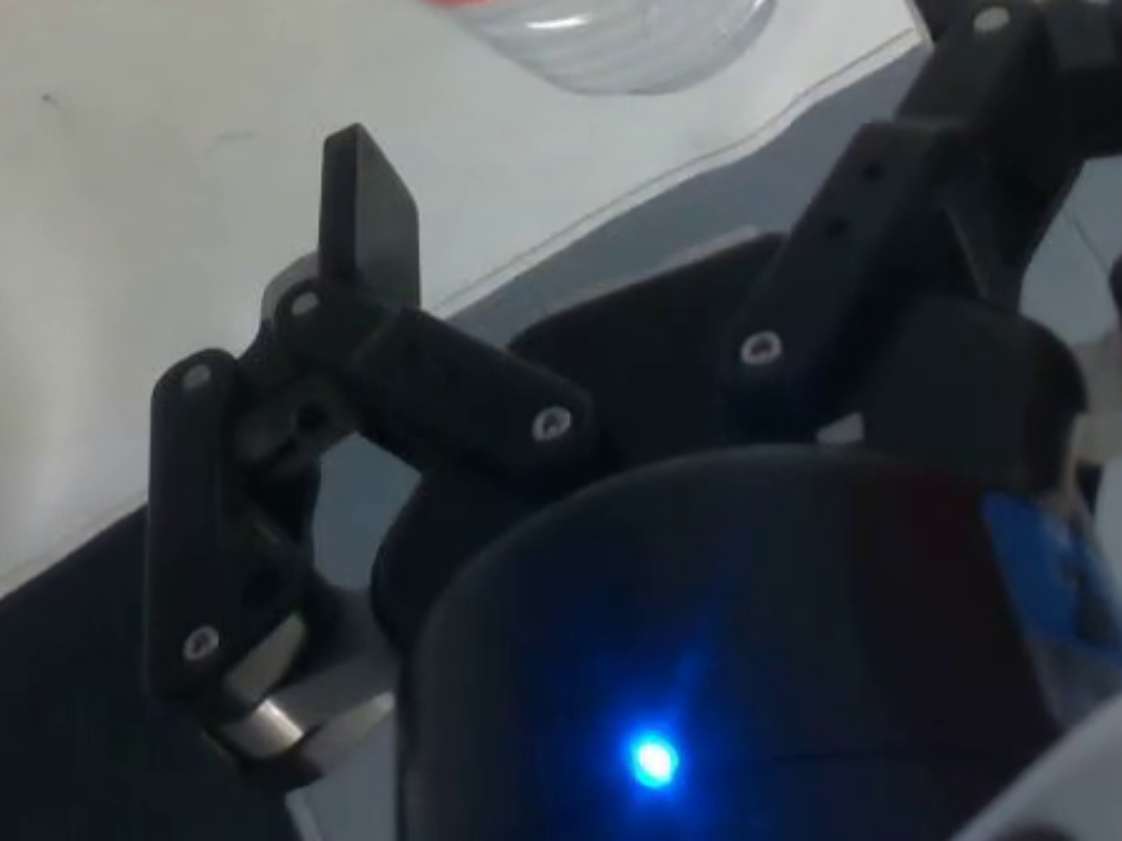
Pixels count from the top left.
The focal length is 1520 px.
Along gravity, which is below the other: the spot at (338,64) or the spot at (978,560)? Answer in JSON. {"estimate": "spot at (338,64)"}
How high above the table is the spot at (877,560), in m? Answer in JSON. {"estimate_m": 0.171}
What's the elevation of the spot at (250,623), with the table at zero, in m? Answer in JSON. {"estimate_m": 0.150}
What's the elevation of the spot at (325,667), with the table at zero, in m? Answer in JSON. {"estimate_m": 0.156}
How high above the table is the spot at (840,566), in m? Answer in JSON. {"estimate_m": 0.170}
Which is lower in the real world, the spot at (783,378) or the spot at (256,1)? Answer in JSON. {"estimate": "spot at (256,1)"}
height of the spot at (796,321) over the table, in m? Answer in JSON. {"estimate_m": 0.150}
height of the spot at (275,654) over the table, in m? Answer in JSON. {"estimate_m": 0.153}
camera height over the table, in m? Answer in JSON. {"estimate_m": 0.171}
